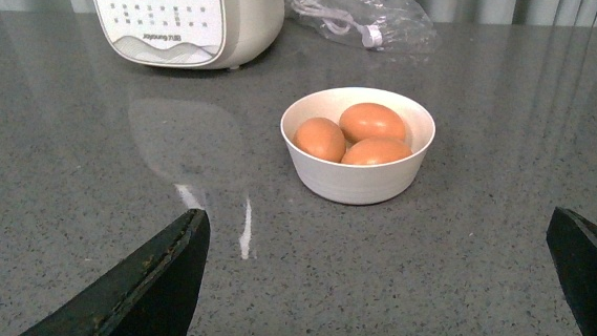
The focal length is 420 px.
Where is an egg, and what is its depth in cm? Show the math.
Position in the image: (318, 137)
Edge pixels: (299, 126), (345, 150)
Size in the image = sqrt((345 - 299)**2 + (150 - 126)**2) = 52 px
Physical size ~ 4.2 cm
Distance = focal length * physical size / size in the image = 420 * 4.2 / 52 = 33.9 cm
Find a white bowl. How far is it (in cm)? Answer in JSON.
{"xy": [343, 184], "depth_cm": 29.1}
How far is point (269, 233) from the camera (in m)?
0.287
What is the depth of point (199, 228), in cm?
9.5
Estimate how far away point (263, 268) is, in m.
0.261
